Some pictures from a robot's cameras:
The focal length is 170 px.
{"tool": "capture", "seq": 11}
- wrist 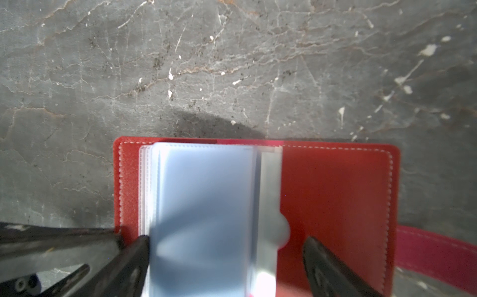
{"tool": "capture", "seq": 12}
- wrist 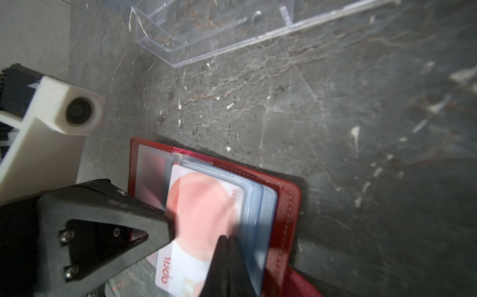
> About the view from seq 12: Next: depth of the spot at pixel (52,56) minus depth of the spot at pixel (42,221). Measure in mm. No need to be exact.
approx. 340 millimetres
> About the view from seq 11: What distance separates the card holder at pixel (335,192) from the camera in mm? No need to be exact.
approx. 88 millimetres
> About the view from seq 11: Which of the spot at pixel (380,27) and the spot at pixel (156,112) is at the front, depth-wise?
the spot at pixel (380,27)
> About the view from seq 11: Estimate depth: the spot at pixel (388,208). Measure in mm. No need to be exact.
approx. 82 millimetres
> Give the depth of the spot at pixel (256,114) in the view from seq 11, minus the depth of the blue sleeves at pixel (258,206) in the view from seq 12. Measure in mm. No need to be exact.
26 millimetres
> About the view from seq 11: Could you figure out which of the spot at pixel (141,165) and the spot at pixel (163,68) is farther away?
the spot at pixel (163,68)
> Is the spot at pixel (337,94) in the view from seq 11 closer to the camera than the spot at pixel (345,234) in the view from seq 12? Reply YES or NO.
NO
